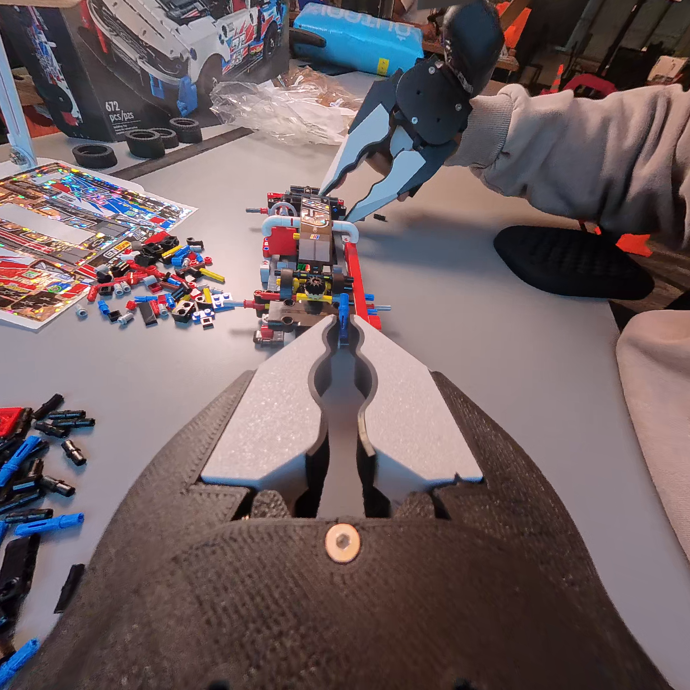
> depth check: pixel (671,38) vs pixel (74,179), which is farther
Pixel (671,38)
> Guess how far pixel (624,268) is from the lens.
13.6 inches
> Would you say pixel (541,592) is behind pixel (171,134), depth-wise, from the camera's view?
No
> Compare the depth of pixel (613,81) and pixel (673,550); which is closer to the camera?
Pixel (673,550)
